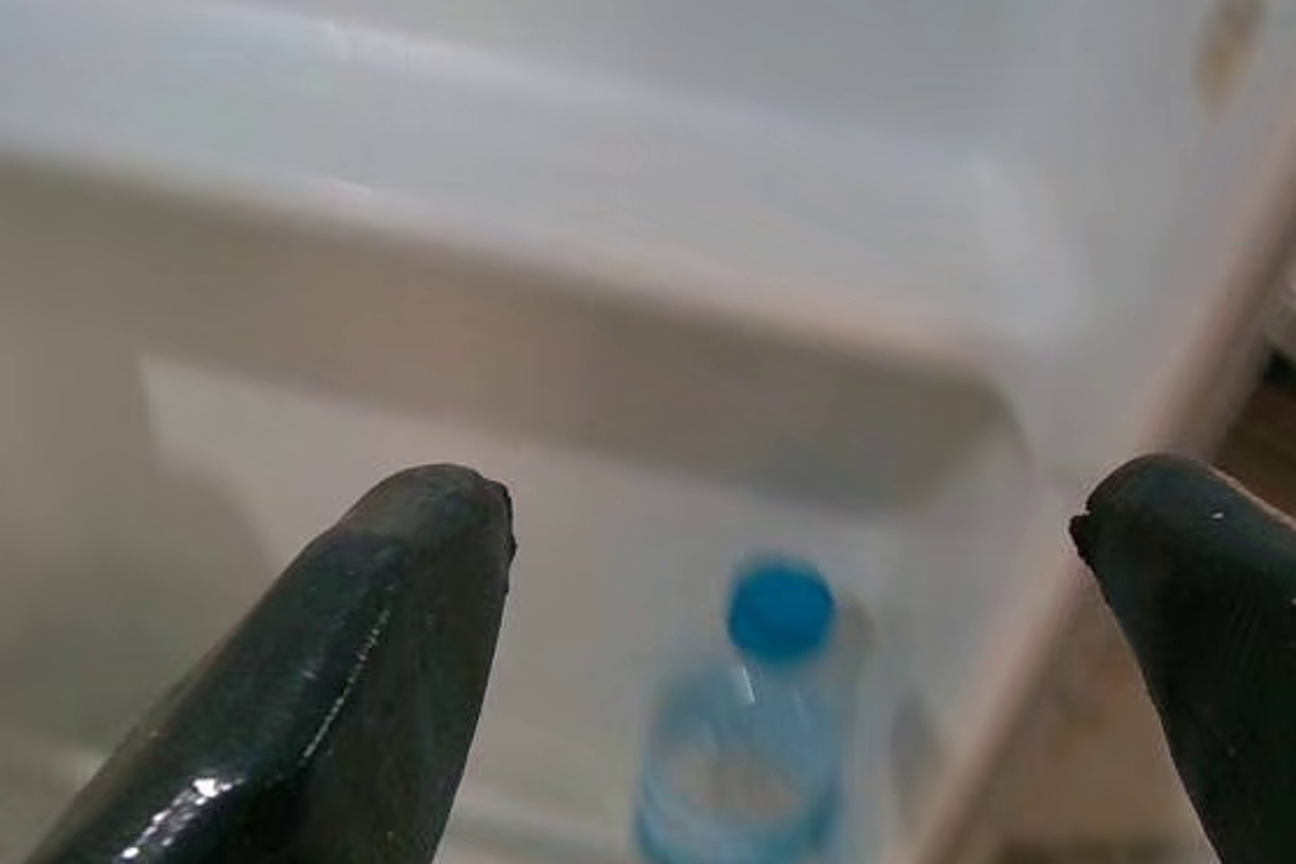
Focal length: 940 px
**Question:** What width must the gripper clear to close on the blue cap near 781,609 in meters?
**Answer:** 0.033 metres

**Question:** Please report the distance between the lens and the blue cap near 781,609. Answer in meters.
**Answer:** 0.303 metres

